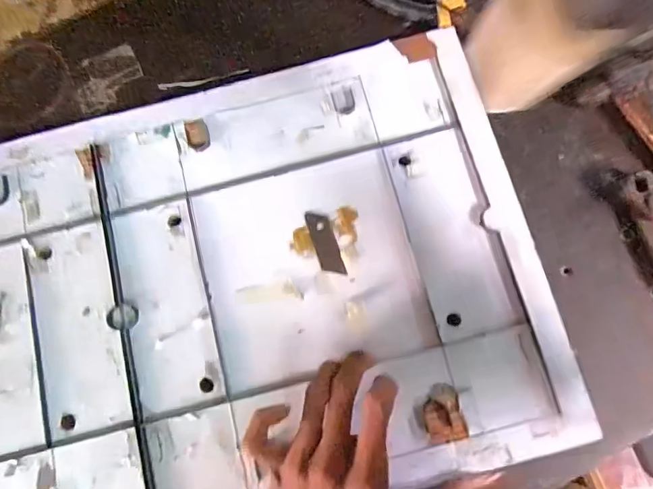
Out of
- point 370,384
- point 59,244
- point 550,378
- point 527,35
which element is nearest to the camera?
point 527,35

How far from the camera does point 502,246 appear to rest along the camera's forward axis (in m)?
0.338

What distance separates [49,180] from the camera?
0.367m

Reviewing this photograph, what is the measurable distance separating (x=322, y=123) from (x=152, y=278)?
18.2cm

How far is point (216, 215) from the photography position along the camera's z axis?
352mm

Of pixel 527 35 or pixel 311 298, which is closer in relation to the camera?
pixel 527 35

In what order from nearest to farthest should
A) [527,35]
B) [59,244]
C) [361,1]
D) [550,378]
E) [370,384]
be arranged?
[527,35]
[370,384]
[550,378]
[59,244]
[361,1]

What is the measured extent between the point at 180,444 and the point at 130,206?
7.28 inches

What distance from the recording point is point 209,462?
0.322 meters

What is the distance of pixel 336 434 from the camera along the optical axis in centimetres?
26.9

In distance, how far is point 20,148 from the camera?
1.233 feet

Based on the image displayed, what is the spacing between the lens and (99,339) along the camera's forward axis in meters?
0.337

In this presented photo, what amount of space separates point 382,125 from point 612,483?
1.587ft

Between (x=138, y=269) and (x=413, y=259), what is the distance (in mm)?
212

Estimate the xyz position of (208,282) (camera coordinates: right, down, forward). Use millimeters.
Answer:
(-90, 29, 343)

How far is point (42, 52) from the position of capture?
40.0 cm

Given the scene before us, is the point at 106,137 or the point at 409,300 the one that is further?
the point at 106,137

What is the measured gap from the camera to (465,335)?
33.0 cm

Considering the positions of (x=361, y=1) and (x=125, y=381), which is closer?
(x=125, y=381)

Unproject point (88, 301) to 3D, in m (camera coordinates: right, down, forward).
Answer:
(-0.182, 0.044, 0.345)

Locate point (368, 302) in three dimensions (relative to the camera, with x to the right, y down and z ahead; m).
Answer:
(0.031, 0.043, 0.336)

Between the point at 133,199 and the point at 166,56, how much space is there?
0.467ft

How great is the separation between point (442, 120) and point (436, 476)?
26.5cm
